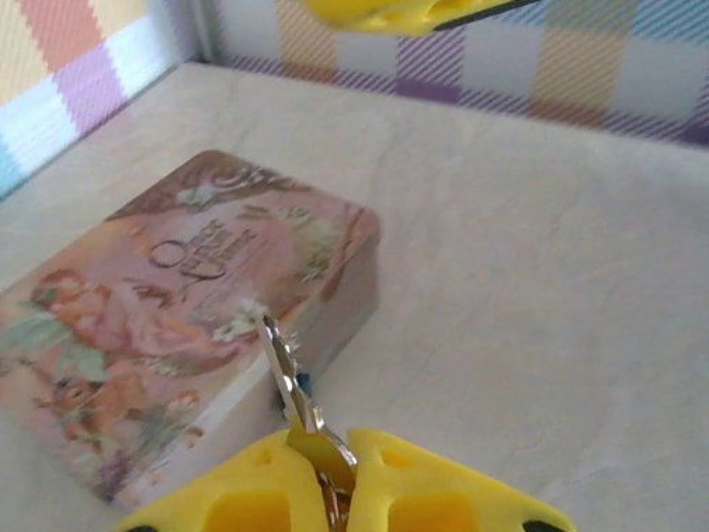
Measure the spot at (531,188) to the spot at (678,3), straight line.
[1] 5.6 centimetres
[2] 11.8 centimetres
[3] 52.3 centimetres
[4] 24.9 centimetres
=> [4] 24.9 centimetres
Ranking the spot at (607,462) and the spot at (179,82) by distance from the camera, which comes out farther?
[1] the spot at (179,82)
[2] the spot at (607,462)
=> [1] the spot at (179,82)
how far away is the spot at (531,188) from the camera in this shot
[1] 53.9 centimetres
[2] 37.6 centimetres
[3] 77.2 centimetres
=> [1] 53.9 centimetres
How much distance lies between the spot at (607,462) and the spot at (186,125), point to point?
[1] 84.5 centimetres
[2] 55.1 centimetres
[3] 35.9 centimetres
=> [2] 55.1 centimetres
Need depth of the spot at (678,3) from the camera.
[1] 116.9 centimetres
[2] 27.0 centimetres
[3] 56.1 centimetres
[4] 12.9 centimetres
=> [3] 56.1 centimetres
Check if the spot at (433,98) is closer to camera than the spot at (499,289).
[1] Yes
[2] No
=> [2] No
Tell me how far into the scene the spot at (186,125) sits, measured from the camera.
[1] 113.8 centimetres
[2] 64.9 centimetres
[3] 199.6 centimetres
[4] 37.0 centimetres
=> [2] 64.9 centimetres
